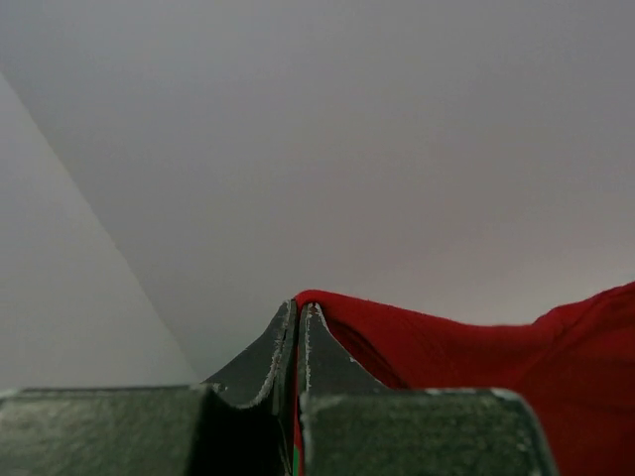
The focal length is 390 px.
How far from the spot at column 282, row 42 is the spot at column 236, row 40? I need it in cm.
5.0
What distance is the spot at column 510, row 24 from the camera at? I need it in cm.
43.0
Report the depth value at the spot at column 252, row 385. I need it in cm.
7.3
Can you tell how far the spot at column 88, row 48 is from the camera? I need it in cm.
41.6
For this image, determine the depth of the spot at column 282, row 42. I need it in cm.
42.6
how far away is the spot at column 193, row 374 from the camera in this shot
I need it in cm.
70.2
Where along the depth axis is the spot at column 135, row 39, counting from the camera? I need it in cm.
41.5
